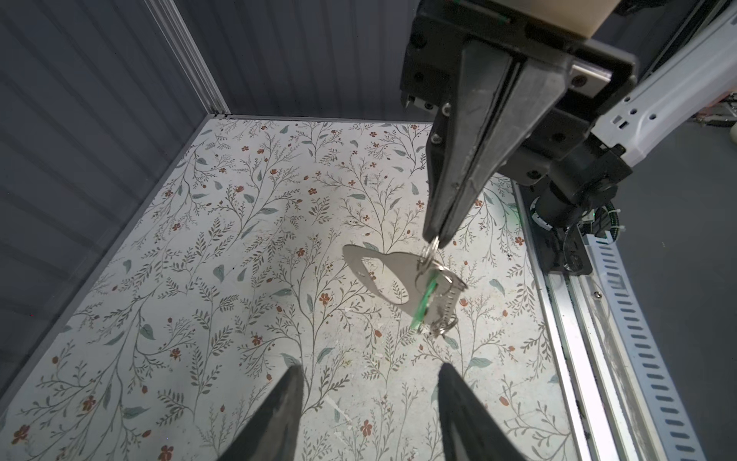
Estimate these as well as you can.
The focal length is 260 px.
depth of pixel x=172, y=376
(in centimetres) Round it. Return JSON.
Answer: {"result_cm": 35}
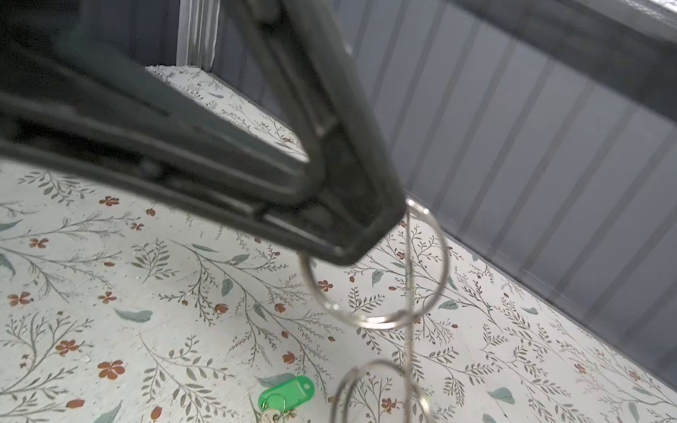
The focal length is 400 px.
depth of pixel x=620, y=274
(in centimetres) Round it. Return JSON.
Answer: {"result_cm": 51}
